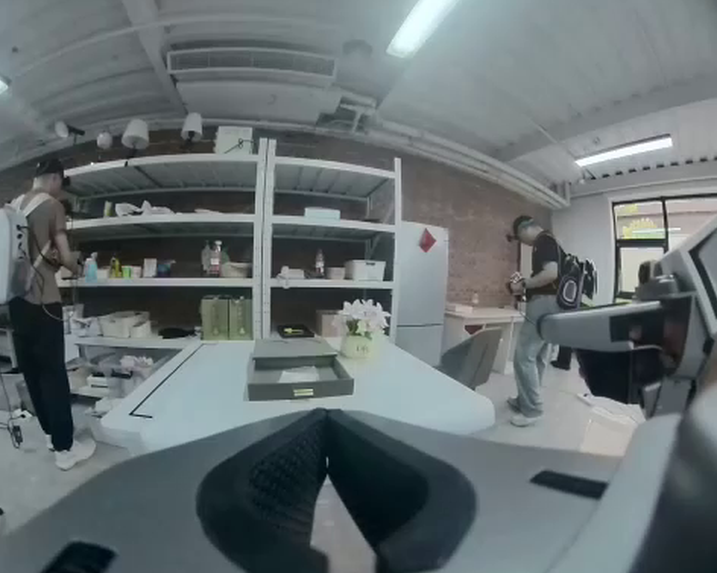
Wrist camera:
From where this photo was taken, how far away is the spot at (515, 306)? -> approx. 3.42 m
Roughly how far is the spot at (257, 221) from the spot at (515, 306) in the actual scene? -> approx. 3.84 m
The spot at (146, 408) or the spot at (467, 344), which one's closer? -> the spot at (146, 408)
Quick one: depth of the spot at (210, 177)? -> approx. 1.51 m
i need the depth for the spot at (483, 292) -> approx. 3.09 m
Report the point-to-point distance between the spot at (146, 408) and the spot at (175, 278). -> approx. 1.16 m
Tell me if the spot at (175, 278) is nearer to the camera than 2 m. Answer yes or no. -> yes
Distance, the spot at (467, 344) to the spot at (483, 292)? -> approx. 2.28 m
